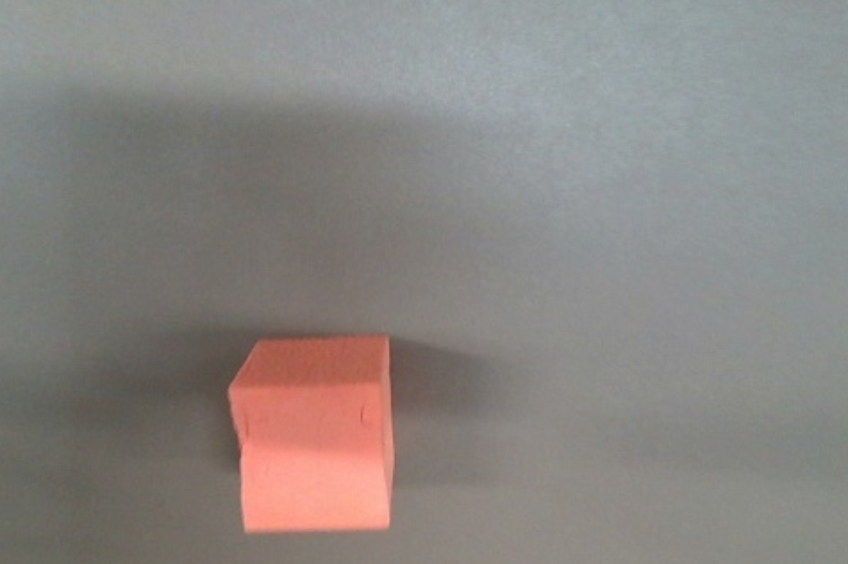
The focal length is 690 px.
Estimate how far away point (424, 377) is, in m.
0.324
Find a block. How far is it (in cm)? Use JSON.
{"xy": [315, 434], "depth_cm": 26.9}
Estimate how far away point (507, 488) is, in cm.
34.0
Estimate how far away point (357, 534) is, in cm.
35.3
